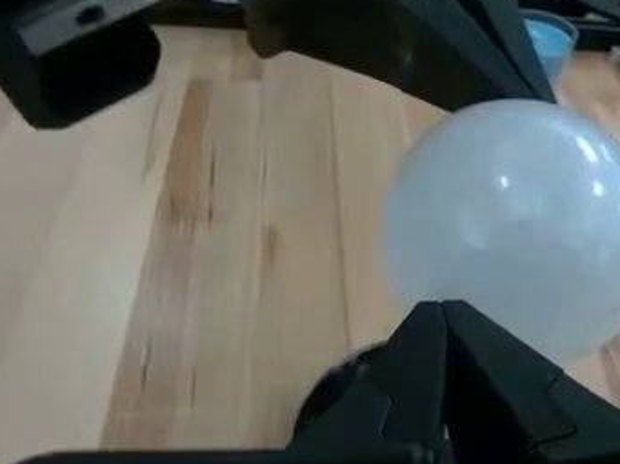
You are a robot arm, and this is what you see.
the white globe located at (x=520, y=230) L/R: right
